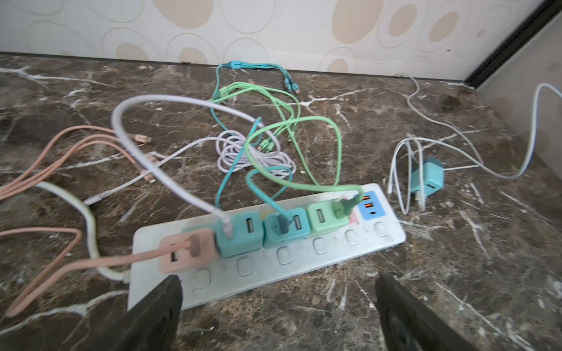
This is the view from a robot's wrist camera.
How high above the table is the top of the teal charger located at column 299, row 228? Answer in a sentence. The top of the teal charger located at column 299, row 228 is 3.2 inches above the table.
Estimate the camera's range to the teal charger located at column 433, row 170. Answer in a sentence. The teal charger located at column 433, row 170 is at a depth of 11.5 inches.
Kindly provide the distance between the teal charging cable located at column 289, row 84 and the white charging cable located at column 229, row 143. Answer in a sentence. The direct distance between the teal charging cable located at column 289, row 84 and the white charging cable located at column 229, row 143 works out to 8.0 inches.
